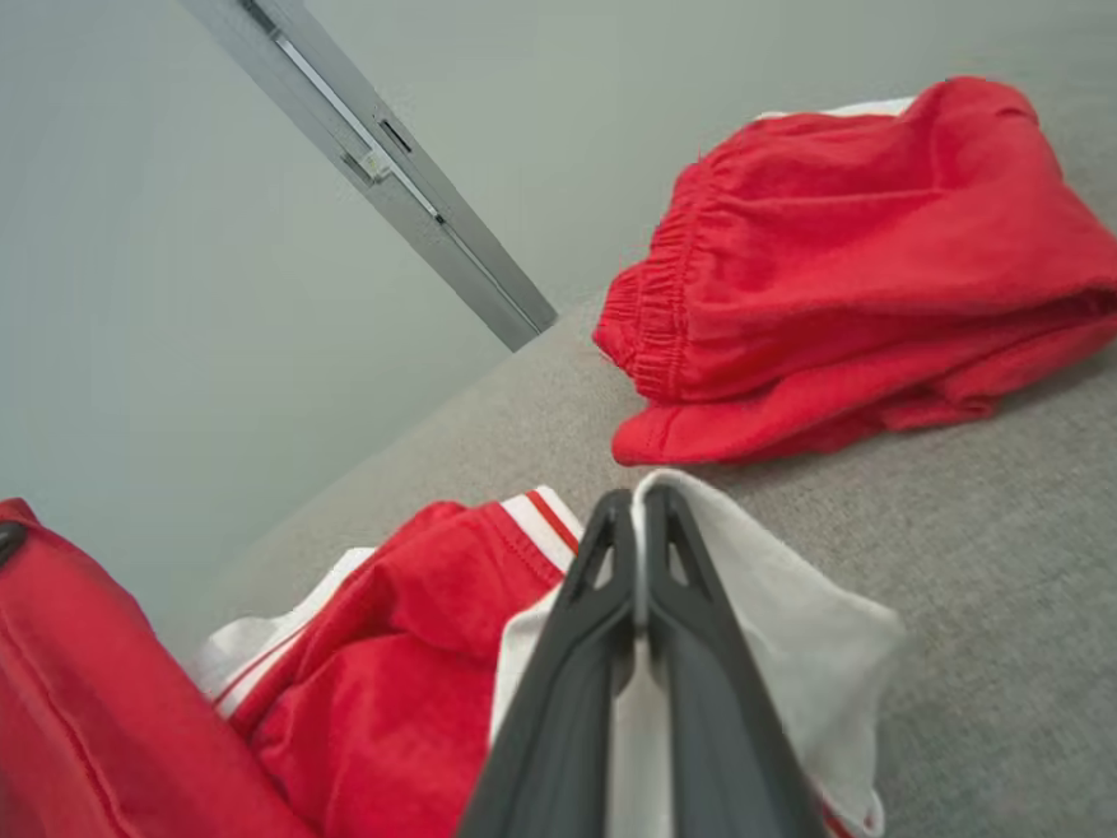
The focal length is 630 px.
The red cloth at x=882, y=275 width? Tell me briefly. In reality, the red cloth at x=882, y=275 is 0.151 m wide.
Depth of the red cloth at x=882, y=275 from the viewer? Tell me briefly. From where the picture was taken, the red cloth at x=882, y=275 is about 0.164 m away.
